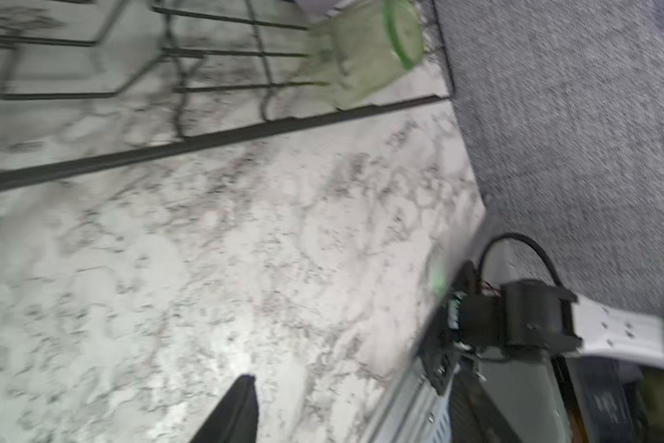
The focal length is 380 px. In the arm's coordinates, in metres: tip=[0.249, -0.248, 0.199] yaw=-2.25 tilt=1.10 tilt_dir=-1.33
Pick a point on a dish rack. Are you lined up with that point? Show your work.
Dish rack: at (203, 23)
Going straight down, the gripper lands at: (77, 354)
Offset right in the picture ≈ 0.044 m
Offset up in the picture ≈ 0.227 m
Picture right, in the arm's axes = (cos(yaw), sin(yaw)) = (cos(-2.25), sin(-2.25)) = (-0.628, -0.778)
Picture up, in the arm's axes = (-sin(yaw), cos(yaw)) = (0.778, -0.628)
Move = offset right × picture right + offset up × picture up = 0.044 × (-0.628, -0.778) + 0.227 × (0.778, -0.628) = (0.149, -0.177) m
Target = tip + move = (0.249, -0.248) + (0.149, -0.177) = (0.398, -0.425) m
Length of the move = √(0.149² + (-0.177)²) = 0.231 m
Lined up (within 0.02 m)? 0.231 ≥ 0.02, so no
